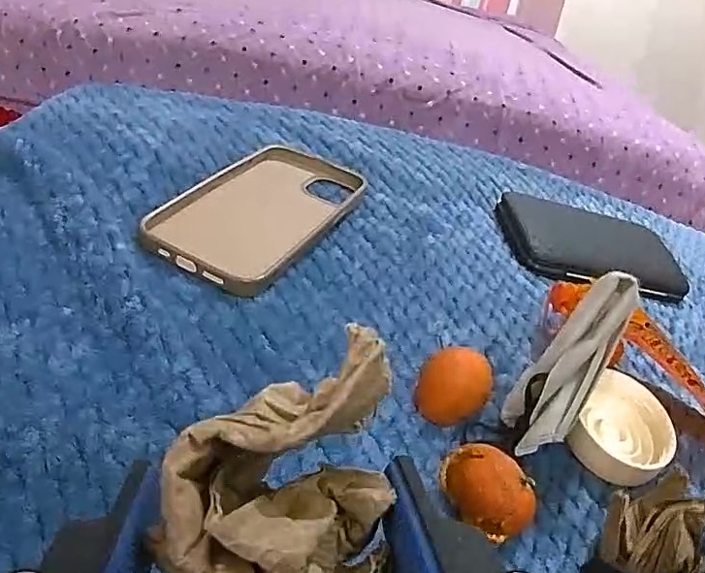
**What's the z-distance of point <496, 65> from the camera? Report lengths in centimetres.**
I'd estimate 109 cm.

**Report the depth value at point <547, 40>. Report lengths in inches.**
I'd say 81 in.

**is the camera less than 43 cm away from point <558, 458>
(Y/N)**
Y

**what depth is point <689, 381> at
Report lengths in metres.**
About 0.27 m from the camera.

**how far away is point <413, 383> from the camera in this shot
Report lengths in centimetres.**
26 cm or so.

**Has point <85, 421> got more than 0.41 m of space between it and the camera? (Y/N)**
N

